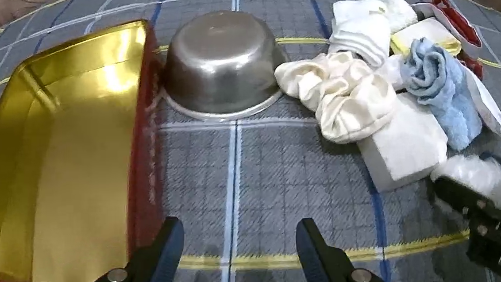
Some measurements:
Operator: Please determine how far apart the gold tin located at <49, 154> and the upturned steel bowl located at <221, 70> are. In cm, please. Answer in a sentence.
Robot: The direct distance between the gold tin located at <49, 154> and the upturned steel bowl located at <221, 70> works out to 18.3 centimeters.
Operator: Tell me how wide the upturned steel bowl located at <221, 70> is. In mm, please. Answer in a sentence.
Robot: The width across the upturned steel bowl located at <221, 70> works out to 99 millimeters.
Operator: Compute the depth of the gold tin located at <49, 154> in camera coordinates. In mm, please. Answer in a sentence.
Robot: The depth of the gold tin located at <49, 154> is 216 millimeters.
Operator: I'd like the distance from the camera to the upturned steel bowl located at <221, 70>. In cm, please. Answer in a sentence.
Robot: The depth of the upturned steel bowl located at <221, 70> is 20.6 centimeters.
